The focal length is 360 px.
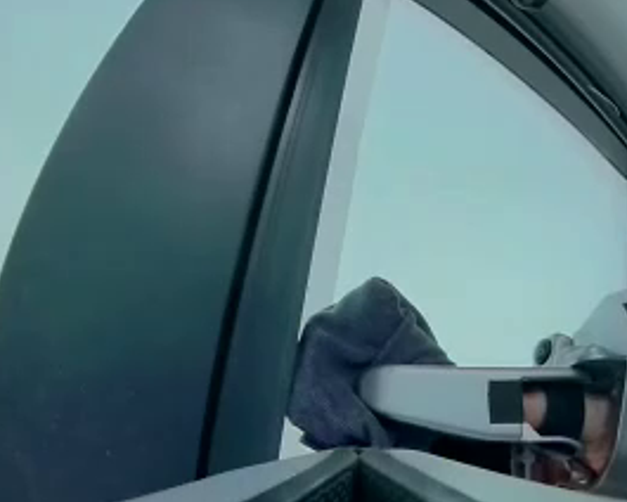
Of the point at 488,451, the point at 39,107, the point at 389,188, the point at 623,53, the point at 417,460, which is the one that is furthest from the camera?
the point at 623,53

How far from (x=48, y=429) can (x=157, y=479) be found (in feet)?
0.124

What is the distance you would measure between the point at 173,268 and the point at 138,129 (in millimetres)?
55

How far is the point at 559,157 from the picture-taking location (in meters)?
0.534

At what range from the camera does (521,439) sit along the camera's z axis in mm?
121

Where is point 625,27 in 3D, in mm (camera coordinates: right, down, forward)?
(514, -396, 423)

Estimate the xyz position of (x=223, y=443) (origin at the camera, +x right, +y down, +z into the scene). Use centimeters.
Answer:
(-3.9, 8.0, 13.6)

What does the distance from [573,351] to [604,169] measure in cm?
67.9

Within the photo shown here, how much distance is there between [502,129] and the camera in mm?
480

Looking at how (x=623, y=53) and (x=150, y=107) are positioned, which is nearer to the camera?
(x=150, y=107)

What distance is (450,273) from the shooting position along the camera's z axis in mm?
412

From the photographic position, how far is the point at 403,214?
0.396 metres

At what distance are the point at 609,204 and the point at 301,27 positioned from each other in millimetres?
742

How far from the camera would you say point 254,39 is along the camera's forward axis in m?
0.160

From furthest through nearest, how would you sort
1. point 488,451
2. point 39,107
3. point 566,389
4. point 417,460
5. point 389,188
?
1. point 389,188
2. point 39,107
3. point 488,451
4. point 566,389
5. point 417,460

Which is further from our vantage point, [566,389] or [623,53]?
[623,53]

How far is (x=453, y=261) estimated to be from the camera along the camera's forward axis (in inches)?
16.32

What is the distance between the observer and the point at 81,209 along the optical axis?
0.367 feet

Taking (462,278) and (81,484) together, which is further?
(462,278)

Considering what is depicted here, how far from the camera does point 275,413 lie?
148 mm

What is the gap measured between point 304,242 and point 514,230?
411 mm

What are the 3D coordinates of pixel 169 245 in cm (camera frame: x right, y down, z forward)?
(-5.0, -0.2, 12.2)

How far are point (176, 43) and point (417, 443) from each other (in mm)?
208
